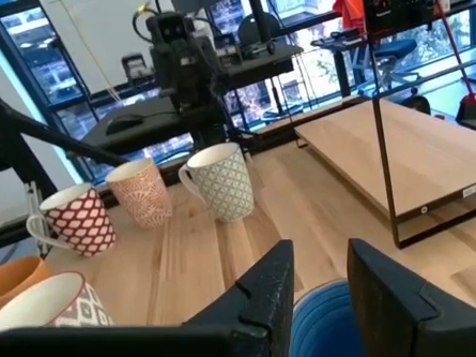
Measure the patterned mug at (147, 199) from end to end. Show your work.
Actual size ≈ 12.6 cm
Edge pixels: (124, 164), (163, 222)
Size in the image = √((163 − 124)² + (222 − 164)²) = 70 px
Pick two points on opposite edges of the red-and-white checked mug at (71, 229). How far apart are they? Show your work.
Actual size ≈ 11.4 cm
Edge pixels: (54, 194), (84, 255)
Size in the image = √((84 − 54)² + (255 − 194)²) = 68 px
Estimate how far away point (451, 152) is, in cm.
45.7
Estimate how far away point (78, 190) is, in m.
0.579
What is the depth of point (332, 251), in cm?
42.7
